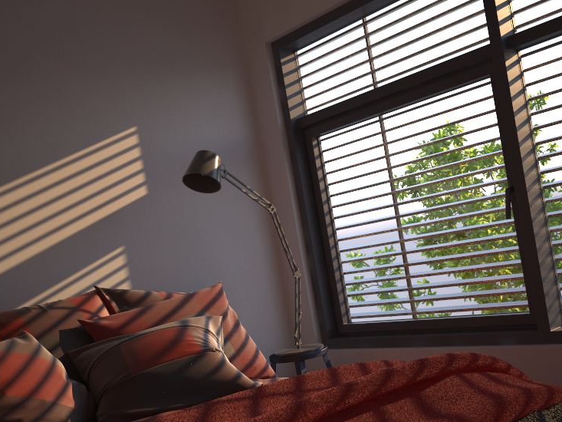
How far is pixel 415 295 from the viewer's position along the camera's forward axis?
378cm

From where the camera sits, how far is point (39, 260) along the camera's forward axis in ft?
11.0

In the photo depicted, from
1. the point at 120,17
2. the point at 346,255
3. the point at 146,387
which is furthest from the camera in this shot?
the point at 346,255

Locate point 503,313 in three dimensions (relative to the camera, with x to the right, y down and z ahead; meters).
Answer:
(1.13, 0.52, 3.37)

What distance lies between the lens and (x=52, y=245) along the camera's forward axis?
3.40m

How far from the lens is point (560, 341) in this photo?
119 inches

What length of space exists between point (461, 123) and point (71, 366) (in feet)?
7.23

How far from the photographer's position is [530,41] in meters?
3.12

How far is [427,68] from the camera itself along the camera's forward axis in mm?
3541

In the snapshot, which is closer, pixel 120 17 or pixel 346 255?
pixel 120 17

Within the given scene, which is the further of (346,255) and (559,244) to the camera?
(346,255)

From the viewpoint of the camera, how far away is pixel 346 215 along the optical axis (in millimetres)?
4133

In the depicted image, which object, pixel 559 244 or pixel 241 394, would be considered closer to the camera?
pixel 241 394

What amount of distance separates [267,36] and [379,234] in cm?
141

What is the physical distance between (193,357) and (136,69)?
6.35ft

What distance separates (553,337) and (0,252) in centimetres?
260

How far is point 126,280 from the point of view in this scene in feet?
11.9

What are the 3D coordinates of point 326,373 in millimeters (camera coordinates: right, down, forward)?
(149, 536, 2212)

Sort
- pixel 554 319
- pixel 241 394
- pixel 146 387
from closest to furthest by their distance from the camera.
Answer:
pixel 241 394
pixel 146 387
pixel 554 319

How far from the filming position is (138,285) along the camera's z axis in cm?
366

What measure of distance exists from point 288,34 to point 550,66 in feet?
5.46

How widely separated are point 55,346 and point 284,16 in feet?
7.72

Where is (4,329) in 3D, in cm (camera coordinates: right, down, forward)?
(-115, 50, 287)
